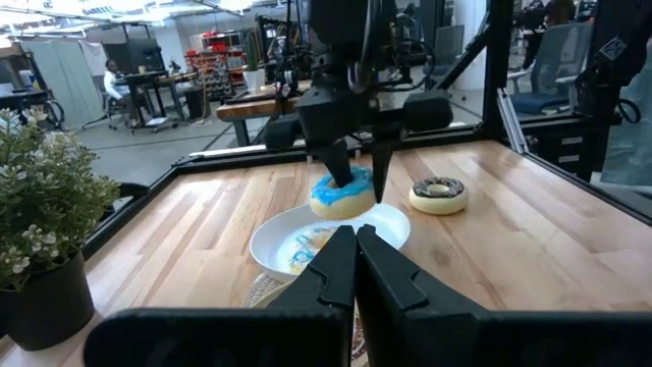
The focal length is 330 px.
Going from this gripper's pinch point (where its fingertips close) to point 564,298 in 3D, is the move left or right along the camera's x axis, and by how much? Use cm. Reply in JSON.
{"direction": "right", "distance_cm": 20.8}

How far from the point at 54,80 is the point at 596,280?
5.332 m

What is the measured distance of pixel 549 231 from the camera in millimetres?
399

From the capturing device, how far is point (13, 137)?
0.289 meters

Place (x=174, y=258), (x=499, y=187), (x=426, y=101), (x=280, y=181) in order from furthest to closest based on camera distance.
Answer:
(x=280, y=181) > (x=499, y=187) > (x=174, y=258) > (x=426, y=101)

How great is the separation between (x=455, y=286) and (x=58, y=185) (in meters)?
0.383

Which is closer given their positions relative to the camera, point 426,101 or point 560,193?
point 426,101

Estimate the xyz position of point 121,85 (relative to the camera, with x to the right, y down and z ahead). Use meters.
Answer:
(-2.717, -1.334, 4.289)

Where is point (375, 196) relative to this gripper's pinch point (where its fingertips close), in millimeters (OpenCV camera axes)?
(39, -9, 238)

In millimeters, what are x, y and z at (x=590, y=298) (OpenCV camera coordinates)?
(239, 102, 298)

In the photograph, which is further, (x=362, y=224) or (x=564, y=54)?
(x=564, y=54)

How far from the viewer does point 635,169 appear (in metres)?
1.925

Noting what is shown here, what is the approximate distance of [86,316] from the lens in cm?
34.3

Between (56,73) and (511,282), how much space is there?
529.5 cm

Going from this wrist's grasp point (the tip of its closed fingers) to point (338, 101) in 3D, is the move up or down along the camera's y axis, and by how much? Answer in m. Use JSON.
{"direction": "up", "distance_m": 0.087}

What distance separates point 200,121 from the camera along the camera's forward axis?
463.8 cm

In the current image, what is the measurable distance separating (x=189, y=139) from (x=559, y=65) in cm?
368.2

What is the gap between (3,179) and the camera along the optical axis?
262 mm

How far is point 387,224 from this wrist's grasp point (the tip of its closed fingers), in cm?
33.0

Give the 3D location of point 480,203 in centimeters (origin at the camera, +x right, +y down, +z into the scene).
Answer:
(22.3, 2.4, 48.4)

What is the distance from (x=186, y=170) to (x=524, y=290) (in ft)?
2.399

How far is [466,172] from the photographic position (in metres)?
0.592

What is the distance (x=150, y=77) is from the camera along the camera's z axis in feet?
14.088

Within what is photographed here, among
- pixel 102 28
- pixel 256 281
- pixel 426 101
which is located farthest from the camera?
pixel 102 28

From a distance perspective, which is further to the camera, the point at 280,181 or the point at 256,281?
the point at 280,181

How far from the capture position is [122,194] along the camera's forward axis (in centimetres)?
60.2

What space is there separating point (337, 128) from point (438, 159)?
454 mm
